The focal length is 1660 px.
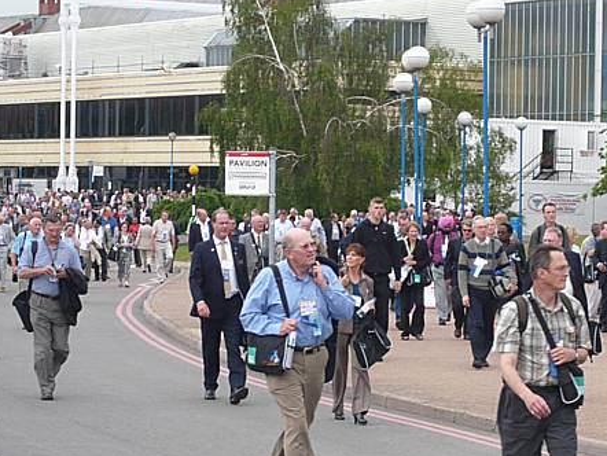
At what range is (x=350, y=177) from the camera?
2220 inches

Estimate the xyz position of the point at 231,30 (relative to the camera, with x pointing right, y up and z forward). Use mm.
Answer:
(-2628, 7187, 60632)

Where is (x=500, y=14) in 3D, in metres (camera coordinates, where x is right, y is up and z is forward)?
(2.68, 2.91, 22.55)

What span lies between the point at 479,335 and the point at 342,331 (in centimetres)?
462

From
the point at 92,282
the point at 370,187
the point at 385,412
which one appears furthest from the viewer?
the point at 370,187

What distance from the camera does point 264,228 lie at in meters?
21.2

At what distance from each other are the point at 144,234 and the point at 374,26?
66.2 ft

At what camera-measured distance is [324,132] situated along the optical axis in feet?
186

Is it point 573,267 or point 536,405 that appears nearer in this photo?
point 536,405

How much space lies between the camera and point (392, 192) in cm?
6134

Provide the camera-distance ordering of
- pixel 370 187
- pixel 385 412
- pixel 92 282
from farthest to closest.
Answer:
1. pixel 370 187
2. pixel 92 282
3. pixel 385 412

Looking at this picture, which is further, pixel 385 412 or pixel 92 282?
pixel 92 282

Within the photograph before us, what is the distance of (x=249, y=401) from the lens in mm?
16822

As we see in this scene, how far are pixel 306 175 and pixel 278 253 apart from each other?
27365 mm

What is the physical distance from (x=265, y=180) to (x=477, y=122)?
53.7 m

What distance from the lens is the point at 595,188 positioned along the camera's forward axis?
58.7 m

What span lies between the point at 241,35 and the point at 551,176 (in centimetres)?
2270

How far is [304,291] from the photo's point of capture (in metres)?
10.4

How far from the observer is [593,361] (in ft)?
67.5

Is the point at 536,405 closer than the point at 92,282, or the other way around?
the point at 536,405

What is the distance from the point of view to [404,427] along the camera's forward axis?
1501 cm

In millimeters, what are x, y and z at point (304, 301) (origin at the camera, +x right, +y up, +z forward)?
(4, -458, 10333)

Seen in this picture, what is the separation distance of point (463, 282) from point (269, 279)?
12119 mm
